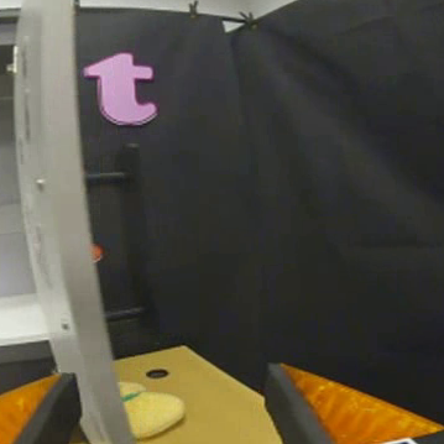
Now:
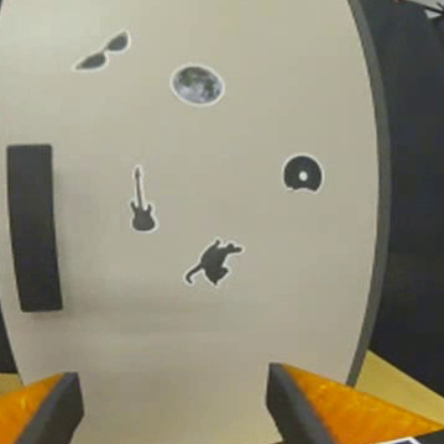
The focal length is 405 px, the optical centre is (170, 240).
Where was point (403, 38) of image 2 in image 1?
[189, 55]
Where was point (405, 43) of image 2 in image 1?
[189, 60]
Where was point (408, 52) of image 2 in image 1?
[192, 68]
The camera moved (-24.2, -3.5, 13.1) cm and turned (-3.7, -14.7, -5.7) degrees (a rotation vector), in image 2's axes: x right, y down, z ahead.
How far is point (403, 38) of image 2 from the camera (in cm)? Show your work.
In image 1: (189, 55)
Lens distortion: too large to triangulate
Depth by eye ≈ 80.0 cm
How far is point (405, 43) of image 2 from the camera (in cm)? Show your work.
In image 1: (189, 60)
Lens distortion: too large to triangulate
Depth by eye ≈ 80.3 cm
